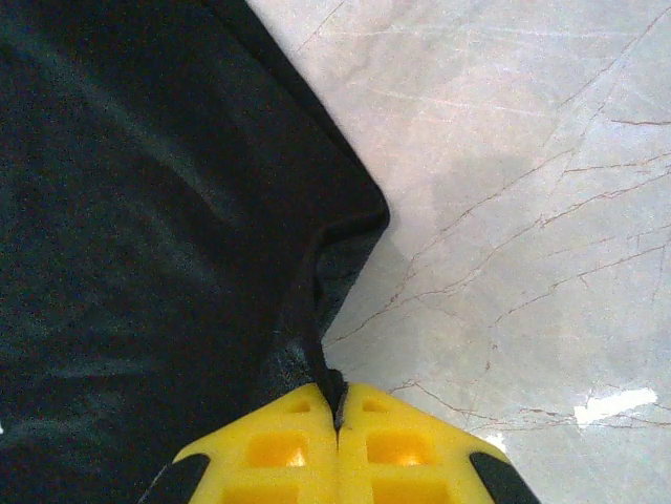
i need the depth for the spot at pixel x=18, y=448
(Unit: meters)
0.193 meters

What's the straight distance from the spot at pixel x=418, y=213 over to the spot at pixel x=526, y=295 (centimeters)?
4.0 centimeters

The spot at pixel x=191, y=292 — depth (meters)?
0.158 meters

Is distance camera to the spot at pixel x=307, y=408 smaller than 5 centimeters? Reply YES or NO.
NO

